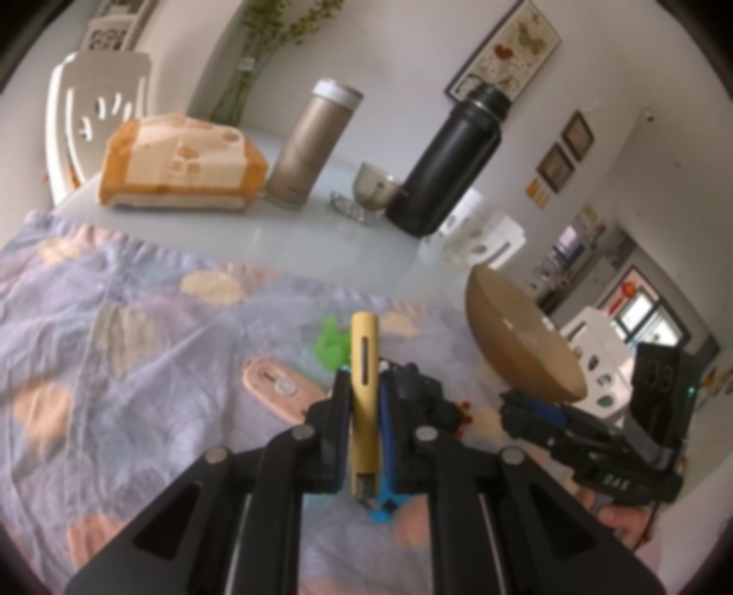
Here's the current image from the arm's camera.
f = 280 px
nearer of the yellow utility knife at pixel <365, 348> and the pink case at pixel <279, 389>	the yellow utility knife
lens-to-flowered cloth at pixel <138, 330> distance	0.14 m
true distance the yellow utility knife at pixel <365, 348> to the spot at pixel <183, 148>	0.28 m
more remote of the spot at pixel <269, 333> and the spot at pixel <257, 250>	the spot at pixel <257, 250>
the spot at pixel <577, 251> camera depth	3.76 m
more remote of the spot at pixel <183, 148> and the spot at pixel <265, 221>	the spot at pixel <265, 221>
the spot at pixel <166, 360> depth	0.14 m
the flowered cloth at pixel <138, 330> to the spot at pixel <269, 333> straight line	0.10 m
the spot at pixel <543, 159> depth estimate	1.03 m
